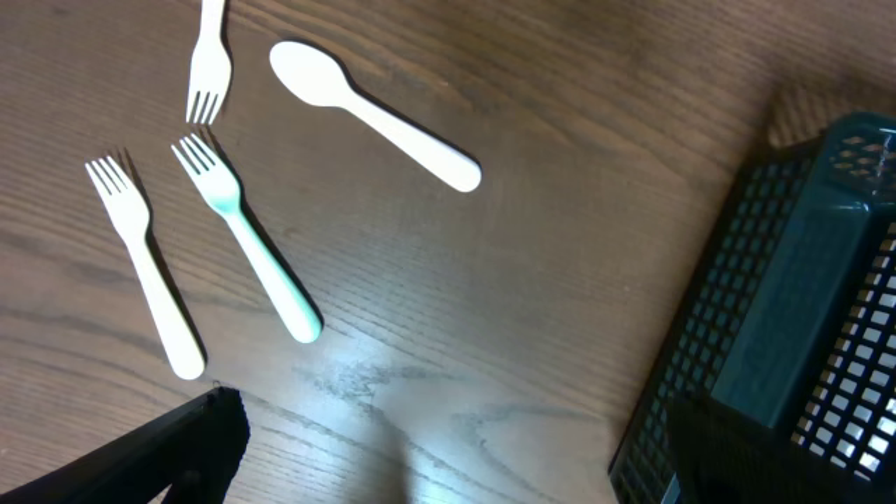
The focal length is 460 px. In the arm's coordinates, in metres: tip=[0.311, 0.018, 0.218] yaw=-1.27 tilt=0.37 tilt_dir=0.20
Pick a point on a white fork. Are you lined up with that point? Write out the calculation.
White fork: pixel (119, 195)
Going straight down, the gripper lands at: (436, 273)
Offset right in the image ~ -0.219 m
Offset up in the image ~ 0.052 m
Image right, in the arm's axes = (cos(yaw), sin(yaw)) = (cos(-1.27), sin(-1.27)) = (0.296, -0.955)
Image up, in the arm's axes = (-sin(yaw), cos(yaw)) = (0.955, 0.296)
Move = offset right * image right + offset up * image up = -0.219 * (0.296, -0.955) + 0.052 * (0.955, 0.296) = (-0.015, 0.225) m
New position = tip + move = (0.311, 0.018) + (-0.015, 0.225) = (0.296, 0.243) m
Distance to move = sqrt((-0.015)**2 + 0.225**2) = 0.225 m
Lined up (within 0.02 m)? 0.225 >= 0.02, so no
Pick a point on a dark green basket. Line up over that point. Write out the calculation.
Dark green basket: pixel (781, 336)
Going straight down, the gripper lands at: (436, 273)
Offset right in the image ~ 0.250 m
Offset up in the image ~ -0.043 m
Image right, in the arm's axes = (cos(yaw), sin(yaw)) = (cos(-1.27), sin(-1.27)) = (0.296, -0.955)
Image up, in the arm's axes = (-sin(yaw), cos(yaw)) = (0.955, 0.296)
Move = offset right * image right + offset up * image up = 0.250 * (0.296, -0.955) + (-0.043) * (0.955, 0.296) = (0.033, -0.251) m
New position = tip + move = (0.311, 0.018) + (0.033, -0.251) = (0.344, -0.233) m
Distance to move = sqrt(0.033**2 + (-0.251)**2) = 0.253 m
Lined up before moving (within 0.02 m)? 0.253 >= 0.02, so no
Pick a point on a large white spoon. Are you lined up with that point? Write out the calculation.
Large white spoon: pixel (305, 69)
Going straight down, the gripper lands at: (436, 273)
Offset right in the image ~ -0.089 m
Offset up in the image ~ 0.138 m
Image right, in the arm's axes = (cos(yaw), sin(yaw)) = (cos(-1.27), sin(-1.27)) = (0.296, -0.955)
Image up, in the arm's axes = (-sin(yaw), cos(yaw)) = (0.955, 0.296)
Move = offset right * image right + offset up * image up = -0.089 * (0.296, -0.955) + 0.138 * (0.955, 0.296) = (0.105, 0.126) m
New position = tip + move = (0.311, 0.018) + (0.105, 0.126) = (0.416, 0.144) m
Distance to move = sqrt(0.105**2 + 0.126**2) = 0.164 m
Lined up (within 0.02 m)? 0.164 >= 0.02, so no
